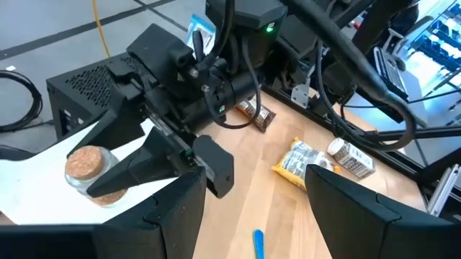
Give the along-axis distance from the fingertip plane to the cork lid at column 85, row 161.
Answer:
Estimated 7.2 centimeters.
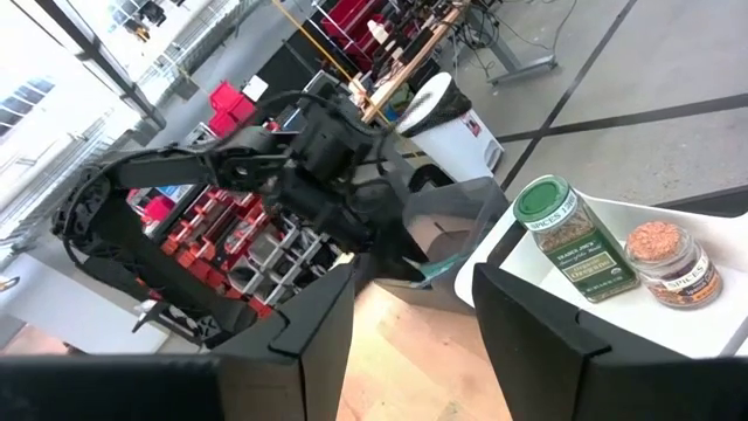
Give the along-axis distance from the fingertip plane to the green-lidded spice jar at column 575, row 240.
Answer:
Estimated 15.5 centimeters.
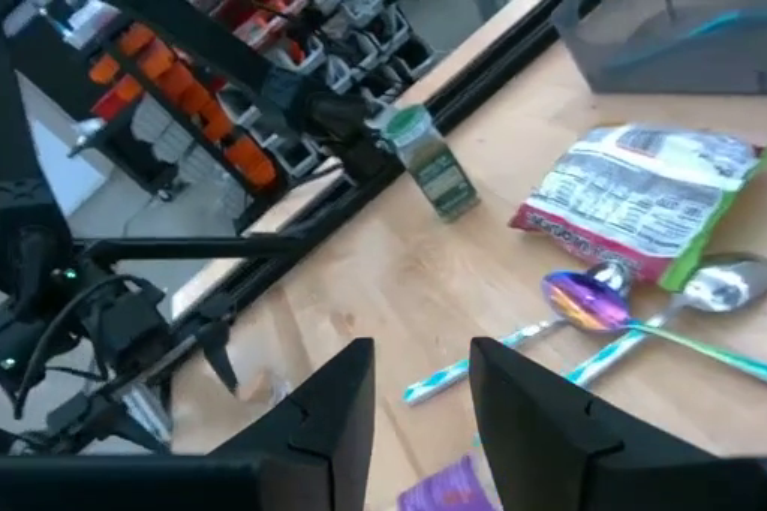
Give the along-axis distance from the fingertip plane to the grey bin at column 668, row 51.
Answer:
Estimated 31.4 centimeters.
